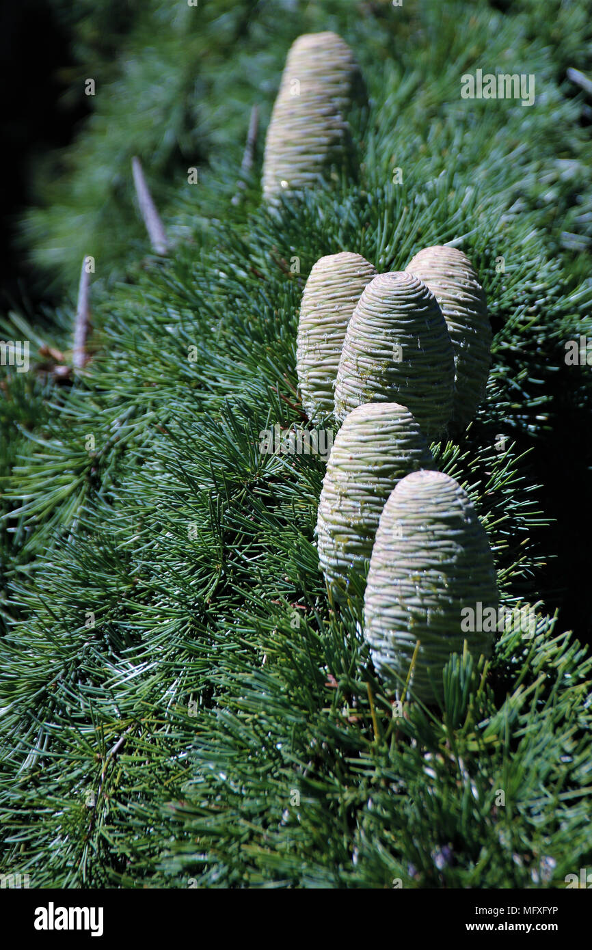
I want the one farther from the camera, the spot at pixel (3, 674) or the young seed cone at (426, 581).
That would be the spot at pixel (3, 674).

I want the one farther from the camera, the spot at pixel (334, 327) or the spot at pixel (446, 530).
That would be the spot at pixel (334, 327).

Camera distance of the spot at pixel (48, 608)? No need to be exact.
It's about 39cm away.

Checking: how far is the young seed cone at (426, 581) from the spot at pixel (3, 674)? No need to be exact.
18cm

